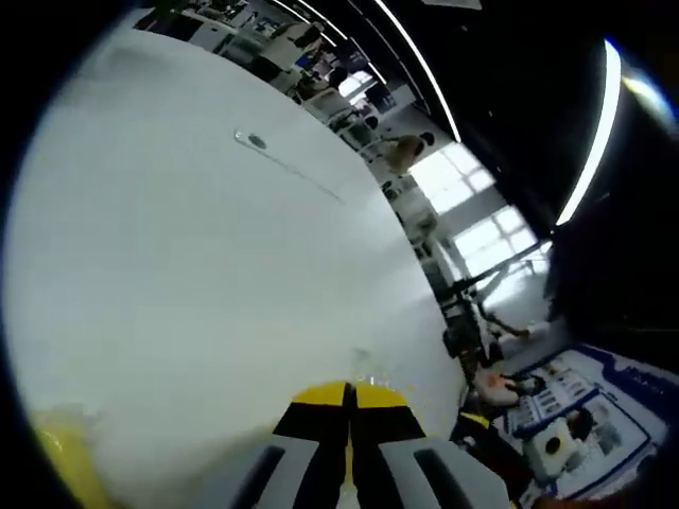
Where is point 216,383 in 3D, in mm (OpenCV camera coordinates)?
(-91, 73, 120)

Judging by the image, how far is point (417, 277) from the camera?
0.692 metres

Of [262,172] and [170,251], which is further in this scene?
[262,172]

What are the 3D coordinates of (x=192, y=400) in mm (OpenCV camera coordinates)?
(-100, 79, 99)

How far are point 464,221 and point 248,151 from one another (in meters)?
4.621

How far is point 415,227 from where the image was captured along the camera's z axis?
14.822 ft

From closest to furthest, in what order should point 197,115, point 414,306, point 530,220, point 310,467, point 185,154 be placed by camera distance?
point 310,467, point 185,154, point 197,115, point 414,306, point 530,220

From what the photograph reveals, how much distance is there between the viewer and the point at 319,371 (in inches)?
8.00

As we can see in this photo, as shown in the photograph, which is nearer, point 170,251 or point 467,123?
point 170,251

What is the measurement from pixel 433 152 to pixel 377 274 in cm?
529.1

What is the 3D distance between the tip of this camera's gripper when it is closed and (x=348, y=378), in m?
0.122

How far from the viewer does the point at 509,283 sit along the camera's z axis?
11.035 ft

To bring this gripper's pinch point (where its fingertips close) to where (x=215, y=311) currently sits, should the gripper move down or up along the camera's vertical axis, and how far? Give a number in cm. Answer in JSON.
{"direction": "up", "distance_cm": 2.4}

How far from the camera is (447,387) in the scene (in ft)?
1.523

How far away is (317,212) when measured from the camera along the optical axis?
360mm

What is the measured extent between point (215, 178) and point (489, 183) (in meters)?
5.085

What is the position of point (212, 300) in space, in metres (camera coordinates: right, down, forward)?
(-0.107, 0.019, 0.149)

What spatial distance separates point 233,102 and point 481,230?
4.603 metres

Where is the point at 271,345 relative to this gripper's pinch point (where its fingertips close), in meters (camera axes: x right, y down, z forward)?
(-0.065, 0.008, 0.051)

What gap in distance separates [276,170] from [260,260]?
0.619 ft

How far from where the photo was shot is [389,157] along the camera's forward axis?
114.88 inches

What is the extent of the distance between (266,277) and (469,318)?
0.771 metres

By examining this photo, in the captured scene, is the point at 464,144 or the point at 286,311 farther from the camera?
the point at 464,144

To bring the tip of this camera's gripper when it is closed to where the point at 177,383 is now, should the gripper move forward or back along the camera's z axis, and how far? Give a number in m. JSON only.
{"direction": "back", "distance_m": 0.027}

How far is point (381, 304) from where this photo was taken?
38.5cm

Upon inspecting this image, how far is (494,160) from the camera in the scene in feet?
11.115

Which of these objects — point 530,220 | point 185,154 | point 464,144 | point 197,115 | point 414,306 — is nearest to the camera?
point 185,154
